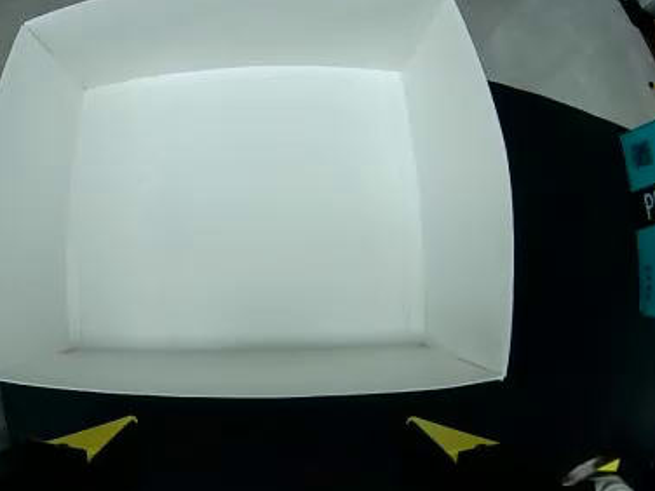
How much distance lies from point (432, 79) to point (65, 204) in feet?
1.27

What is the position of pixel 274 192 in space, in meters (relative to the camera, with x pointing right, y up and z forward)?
(-0.050, 0.052, 0.351)

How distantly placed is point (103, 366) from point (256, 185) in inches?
8.50

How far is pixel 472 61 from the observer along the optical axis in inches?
9.67

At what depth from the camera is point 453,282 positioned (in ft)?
1.00

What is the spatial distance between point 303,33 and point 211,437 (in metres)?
0.41

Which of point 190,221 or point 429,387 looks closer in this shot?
point 429,387

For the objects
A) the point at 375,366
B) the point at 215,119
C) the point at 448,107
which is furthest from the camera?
the point at 215,119

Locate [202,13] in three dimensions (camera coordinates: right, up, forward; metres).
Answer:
(-0.100, 0.211, 0.266)

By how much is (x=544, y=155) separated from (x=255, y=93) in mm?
363

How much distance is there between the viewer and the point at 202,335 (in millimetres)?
326

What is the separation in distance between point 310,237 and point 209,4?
0.779 ft

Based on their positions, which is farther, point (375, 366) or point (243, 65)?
point (243, 65)

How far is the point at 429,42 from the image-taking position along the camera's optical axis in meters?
0.31

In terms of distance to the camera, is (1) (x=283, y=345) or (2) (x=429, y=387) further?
(1) (x=283, y=345)

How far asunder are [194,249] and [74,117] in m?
0.21

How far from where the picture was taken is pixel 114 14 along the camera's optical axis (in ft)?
0.78

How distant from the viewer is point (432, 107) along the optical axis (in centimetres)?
32.6

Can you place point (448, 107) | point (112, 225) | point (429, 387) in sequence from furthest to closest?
point (112, 225) → point (448, 107) → point (429, 387)

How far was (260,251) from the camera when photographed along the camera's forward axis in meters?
0.34

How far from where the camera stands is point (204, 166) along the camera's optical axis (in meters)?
0.34

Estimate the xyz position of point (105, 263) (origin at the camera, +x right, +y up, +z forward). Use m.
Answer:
(-0.219, -0.014, 0.318)

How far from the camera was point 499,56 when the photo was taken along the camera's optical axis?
393 millimetres
